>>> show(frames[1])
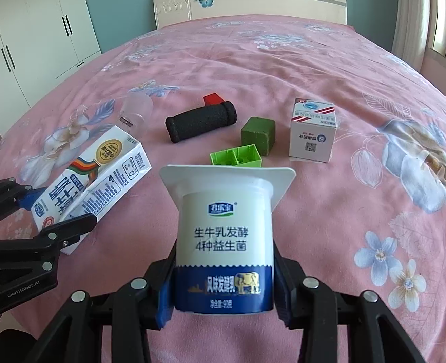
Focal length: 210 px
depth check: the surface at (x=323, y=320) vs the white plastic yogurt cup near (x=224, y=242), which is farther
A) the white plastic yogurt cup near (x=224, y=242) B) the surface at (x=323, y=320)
A
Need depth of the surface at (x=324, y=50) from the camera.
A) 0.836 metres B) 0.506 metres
B
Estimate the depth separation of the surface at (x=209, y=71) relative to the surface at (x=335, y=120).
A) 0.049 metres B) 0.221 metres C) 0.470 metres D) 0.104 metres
B
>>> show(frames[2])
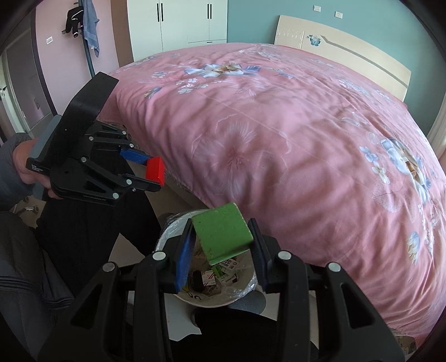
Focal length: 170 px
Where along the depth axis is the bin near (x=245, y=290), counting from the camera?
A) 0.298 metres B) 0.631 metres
A
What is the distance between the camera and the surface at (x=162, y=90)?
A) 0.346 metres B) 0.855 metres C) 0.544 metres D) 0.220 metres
A
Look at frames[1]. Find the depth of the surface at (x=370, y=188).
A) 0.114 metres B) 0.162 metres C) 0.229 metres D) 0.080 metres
B
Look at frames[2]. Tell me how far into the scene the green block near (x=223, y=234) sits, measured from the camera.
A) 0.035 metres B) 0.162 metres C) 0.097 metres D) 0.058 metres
C
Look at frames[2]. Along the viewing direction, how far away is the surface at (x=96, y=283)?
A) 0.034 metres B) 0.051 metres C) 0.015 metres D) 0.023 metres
B
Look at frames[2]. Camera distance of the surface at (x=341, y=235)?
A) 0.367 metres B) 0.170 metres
B
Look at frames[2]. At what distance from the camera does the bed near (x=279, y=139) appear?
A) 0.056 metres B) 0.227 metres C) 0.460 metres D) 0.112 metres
B
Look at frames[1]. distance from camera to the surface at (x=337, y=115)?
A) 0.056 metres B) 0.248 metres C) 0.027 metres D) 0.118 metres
B
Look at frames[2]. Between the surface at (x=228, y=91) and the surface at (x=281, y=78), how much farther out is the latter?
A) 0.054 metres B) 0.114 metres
B
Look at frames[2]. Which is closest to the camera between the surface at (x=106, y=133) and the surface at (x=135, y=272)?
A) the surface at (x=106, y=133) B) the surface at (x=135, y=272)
B
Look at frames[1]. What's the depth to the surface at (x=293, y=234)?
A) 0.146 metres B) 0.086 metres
A
